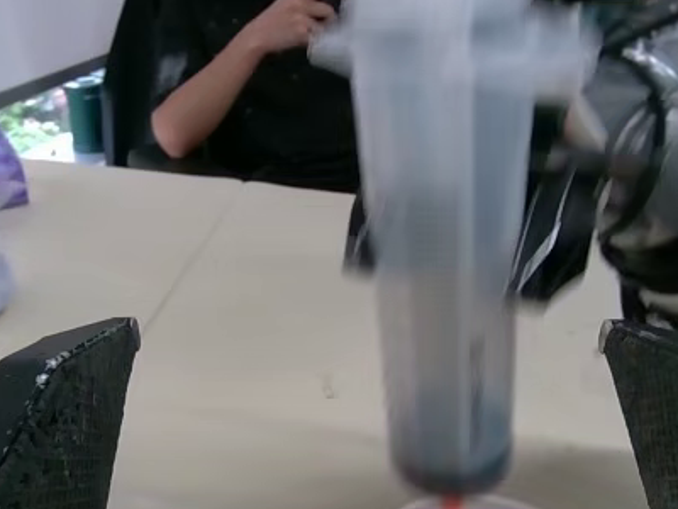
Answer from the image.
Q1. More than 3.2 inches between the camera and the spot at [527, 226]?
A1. yes

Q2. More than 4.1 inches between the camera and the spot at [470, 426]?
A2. yes

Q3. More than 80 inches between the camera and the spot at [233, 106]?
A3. no

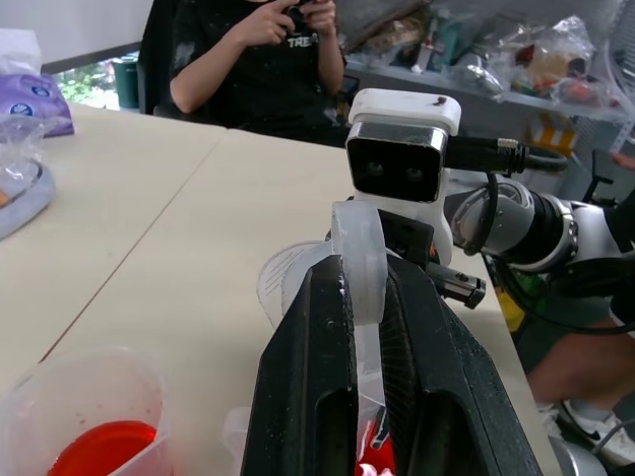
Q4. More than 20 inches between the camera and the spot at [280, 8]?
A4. yes

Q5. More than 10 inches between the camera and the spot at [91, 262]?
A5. yes

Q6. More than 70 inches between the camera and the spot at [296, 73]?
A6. no

